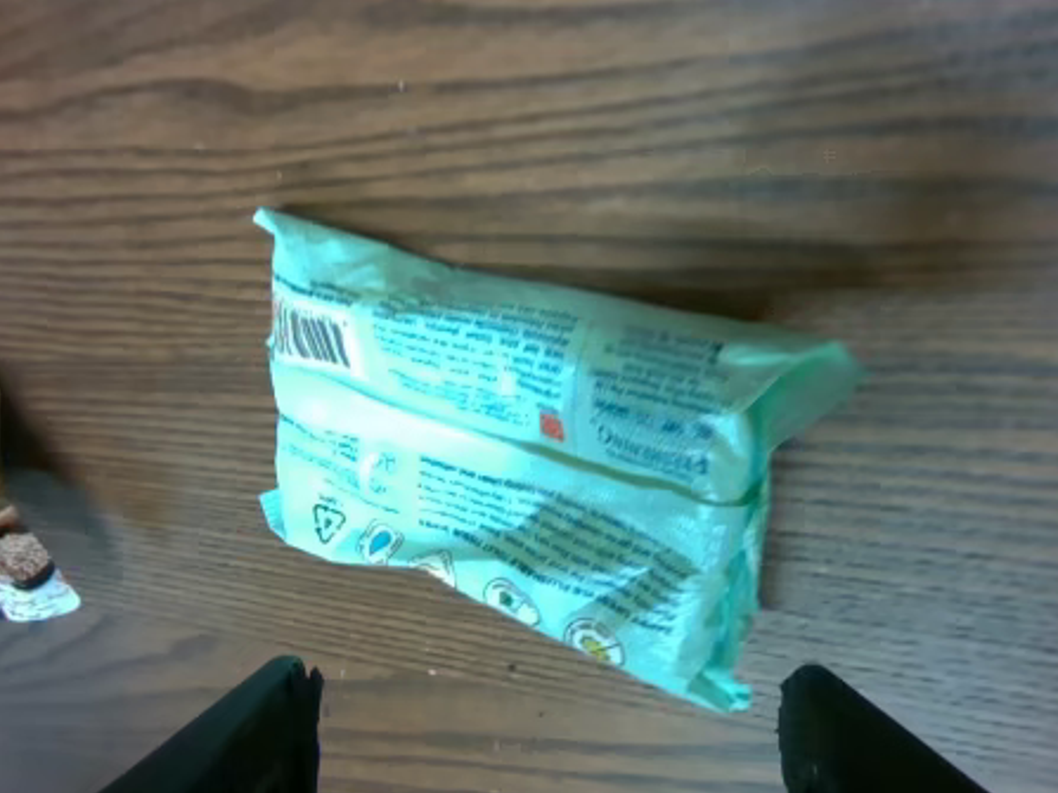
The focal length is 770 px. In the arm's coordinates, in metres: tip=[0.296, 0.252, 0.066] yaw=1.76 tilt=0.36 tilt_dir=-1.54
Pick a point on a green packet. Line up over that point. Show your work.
Green packet: pixel (533, 427)
Where the gripper would land: (661, 530)
Gap right in the image: about -0.026 m
Gap up in the image: about 0.014 m
Image right, in the arm's axes = (cos(yaw), sin(yaw)) = (cos(1.76), sin(1.76)) = (-0.188, 0.982)
Image up, in the arm's axes = (-sin(yaw), cos(yaw)) = (-0.982, -0.188)
Move = gap right * image right + gap up * image up = -0.026 * (-0.188, 0.982) + 0.014 * (-0.982, -0.188) = (-0.009, -0.028) m
Goal = tip + move = (0.296, 0.252) + (-0.009, -0.028) = (0.287, 0.224) m
Length of the move = sqrt((-0.009)^2 + (-0.028)^2) = 0.029 m
Lined up already (within 0.02 m)? 0.029 >= 0.02, so no
